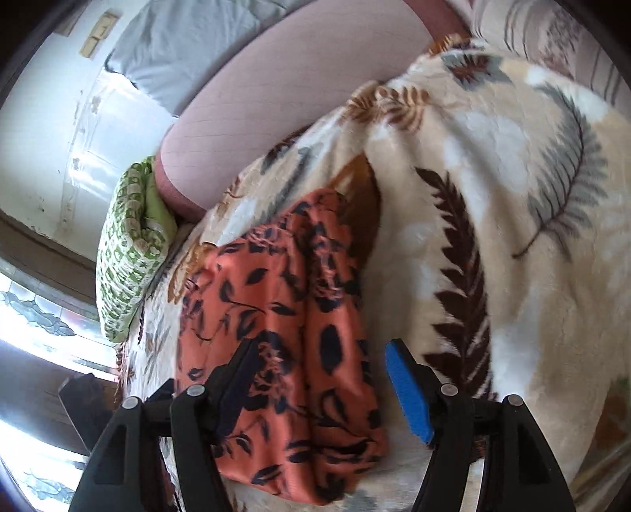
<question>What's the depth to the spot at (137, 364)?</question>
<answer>497 mm</answer>
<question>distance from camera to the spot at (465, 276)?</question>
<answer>138 mm</answer>
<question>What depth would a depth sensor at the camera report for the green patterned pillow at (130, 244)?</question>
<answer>435 mm</answer>
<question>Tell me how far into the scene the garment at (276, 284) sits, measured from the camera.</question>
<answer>177 mm</answer>
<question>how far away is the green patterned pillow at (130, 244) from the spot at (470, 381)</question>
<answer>637 mm</answer>
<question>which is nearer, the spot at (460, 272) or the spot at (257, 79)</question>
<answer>the spot at (460, 272)</answer>
